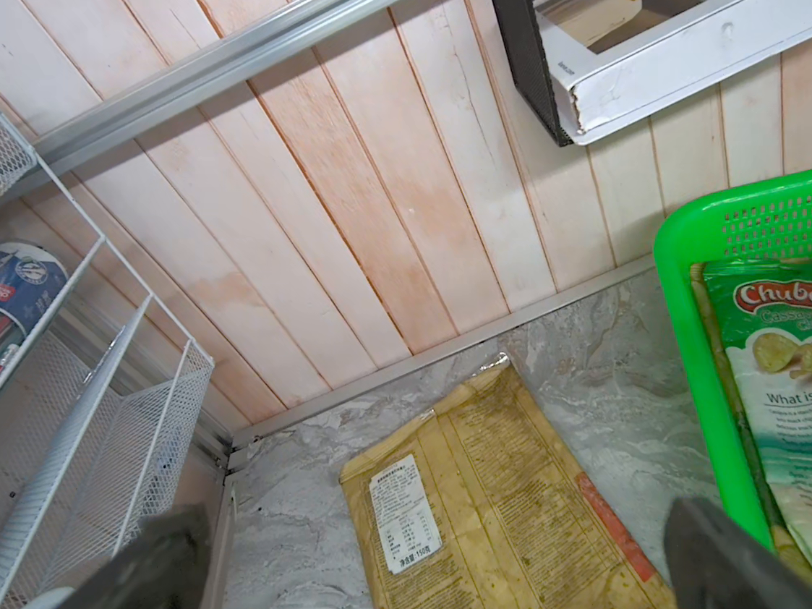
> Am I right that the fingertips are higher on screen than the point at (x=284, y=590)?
yes
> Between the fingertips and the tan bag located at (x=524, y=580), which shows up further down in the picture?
the tan bag located at (x=524, y=580)
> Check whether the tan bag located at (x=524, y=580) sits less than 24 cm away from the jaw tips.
no
